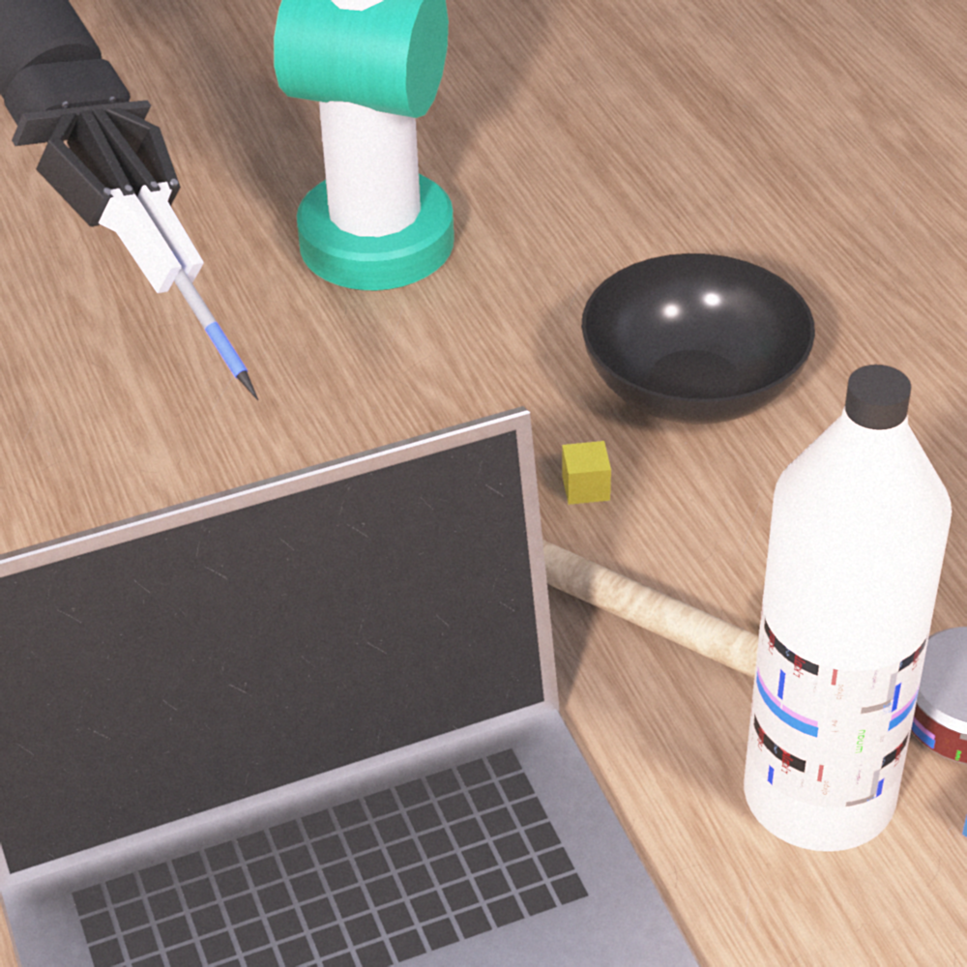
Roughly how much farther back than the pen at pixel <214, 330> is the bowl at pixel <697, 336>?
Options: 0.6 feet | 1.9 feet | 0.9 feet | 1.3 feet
0.9 feet
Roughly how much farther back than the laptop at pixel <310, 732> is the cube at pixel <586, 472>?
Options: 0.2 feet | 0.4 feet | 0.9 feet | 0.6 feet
0.6 feet
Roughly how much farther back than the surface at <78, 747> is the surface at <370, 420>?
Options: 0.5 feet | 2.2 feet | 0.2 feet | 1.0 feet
1.0 feet
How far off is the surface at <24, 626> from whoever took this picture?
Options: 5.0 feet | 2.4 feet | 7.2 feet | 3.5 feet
3.5 feet
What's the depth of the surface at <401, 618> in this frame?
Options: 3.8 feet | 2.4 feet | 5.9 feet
3.8 feet
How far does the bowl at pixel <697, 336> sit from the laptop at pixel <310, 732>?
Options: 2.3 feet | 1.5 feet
1.5 feet
